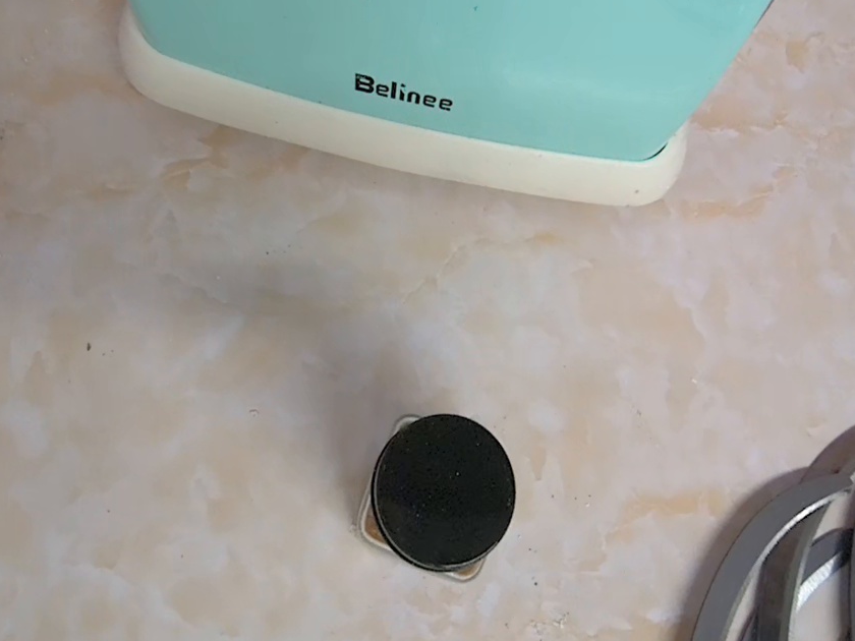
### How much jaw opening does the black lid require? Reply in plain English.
The black lid: about 4.1 cm.

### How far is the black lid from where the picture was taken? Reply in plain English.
Its depth is about 19.9 cm.

